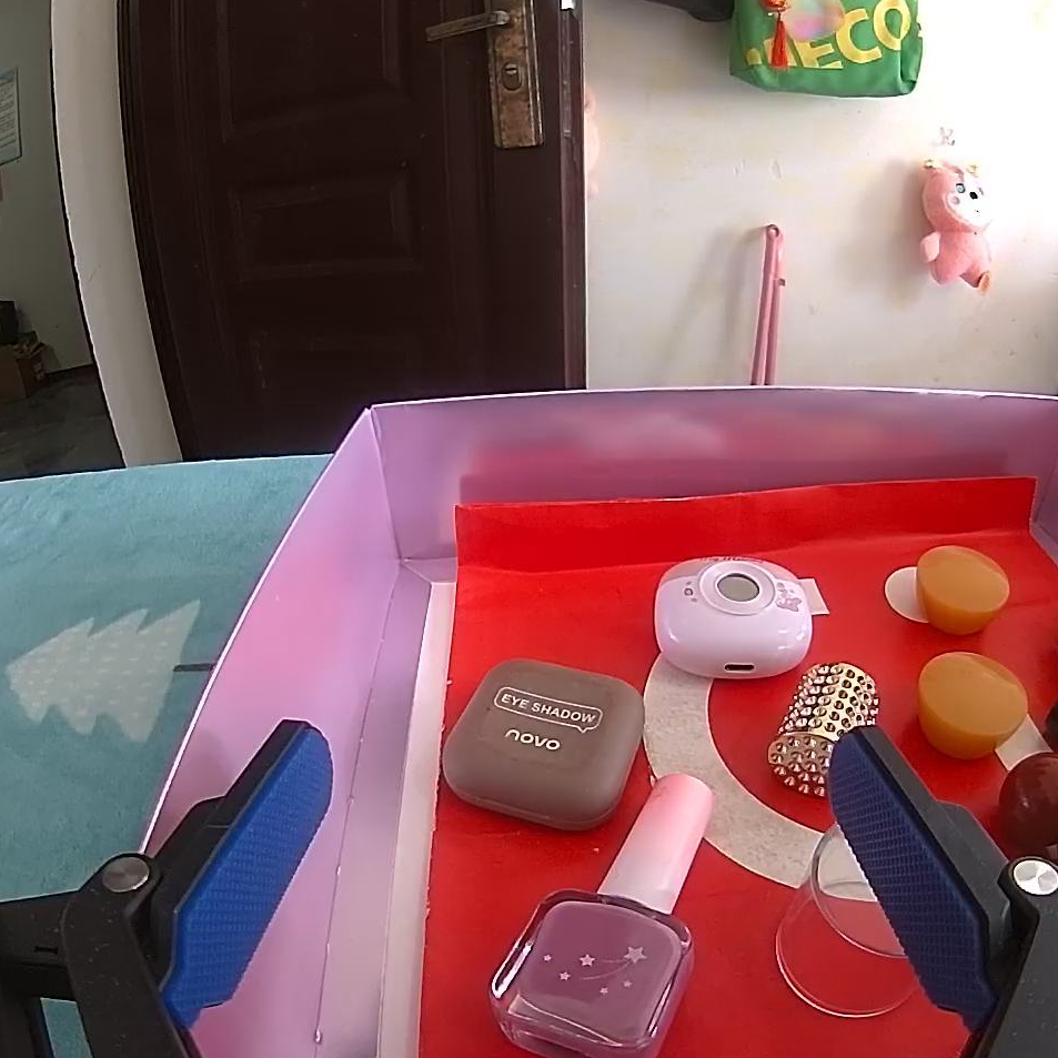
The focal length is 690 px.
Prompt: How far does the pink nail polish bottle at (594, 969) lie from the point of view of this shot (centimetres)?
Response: 11.4

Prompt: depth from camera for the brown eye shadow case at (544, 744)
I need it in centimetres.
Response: 17.1

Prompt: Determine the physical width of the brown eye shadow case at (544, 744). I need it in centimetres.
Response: 4.7

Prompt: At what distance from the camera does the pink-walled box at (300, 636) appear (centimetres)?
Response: 16.3

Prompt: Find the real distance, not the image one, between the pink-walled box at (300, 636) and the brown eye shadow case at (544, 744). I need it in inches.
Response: 2.7

